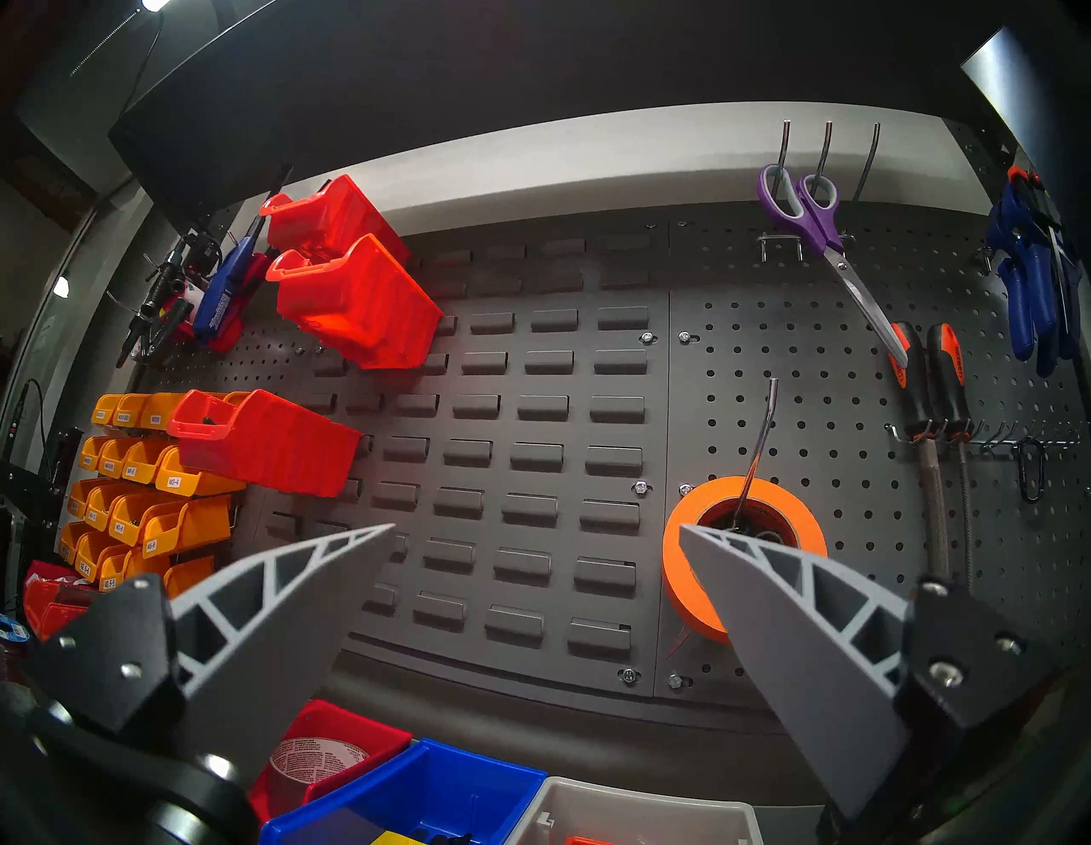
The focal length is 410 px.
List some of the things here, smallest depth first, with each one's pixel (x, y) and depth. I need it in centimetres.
1. blue plastic bin: [433, 787]; 28.8 cm
2. purple scissors: [813, 222]; 30.8 cm
3. red plastic bin: [319, 718]; 32.2 cm
4. red plastic bin: [267, 439]; 33.8 cm
5. red plastic bin: [361, 304]; 36.5 cm
6. yellow plastic bin: [180, 577]; 39.1 cm
7. red plastic bin: [323, 225]; 40.0 cm
8. yellow plastic bin: [199, 523]; 41.5 cm
9. yellow plastic bin: [171, 476]; 42.2 cm
10. yellow plastic bin: [141, 465]; 45.1 cm

